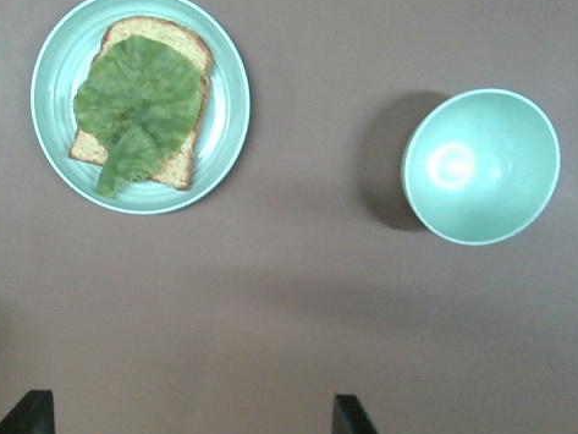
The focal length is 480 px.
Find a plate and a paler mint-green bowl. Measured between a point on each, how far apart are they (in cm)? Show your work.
Plate: at (69, 49), depth ≈ 43.2 cm
Paler mint-green bowl: at (482, 157), depth ≈ 44.8 cm
Offset across the image ≈ 40.0 cm
Depth offset = 44.8 − 43.2 = 1.6 cm
Straight-line distance = √(offset across the image² + depth offset²) = √(40.0² + 1.6²) = 40.0 cm
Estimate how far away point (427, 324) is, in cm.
49.6
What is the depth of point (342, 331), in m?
0.498
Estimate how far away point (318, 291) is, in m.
0.489
